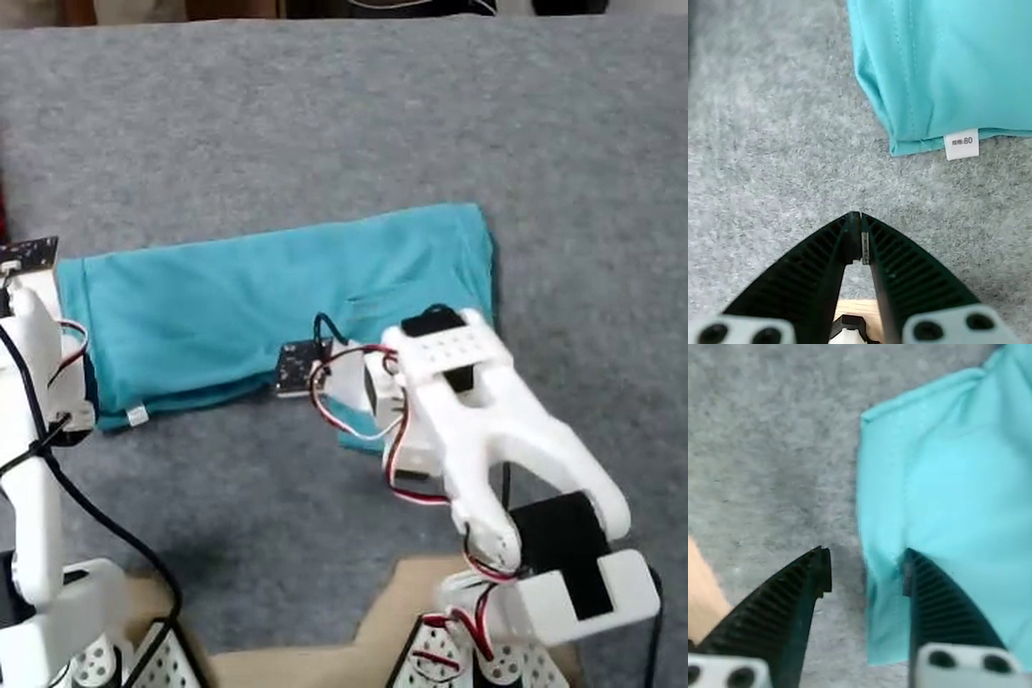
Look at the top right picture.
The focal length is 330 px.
**Question:** What's nearer the camera in this picture, the surface at <726, 147> or the surface at <975, 313>?
**Answer:** the surface at <975, 313>

**Question:** Could you tell me how far apart the white label at <963, 143> and the surface at <837, 195> really are? Answer in centimeters.
**Answer:** roughly 6.8 cm

**Question:** depth from camera for the white label at <963, 143>
Answer in centimeters.
**Answer:** roughly 14.7 cm

